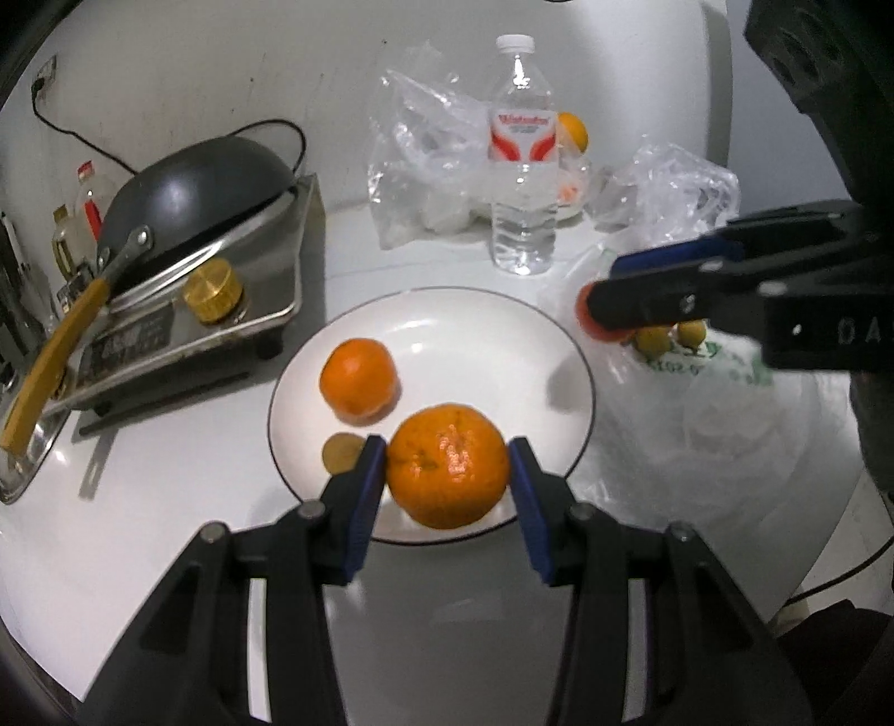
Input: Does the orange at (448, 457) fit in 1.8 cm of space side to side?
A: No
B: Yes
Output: A
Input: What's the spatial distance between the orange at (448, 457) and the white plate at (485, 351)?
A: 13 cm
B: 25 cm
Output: A
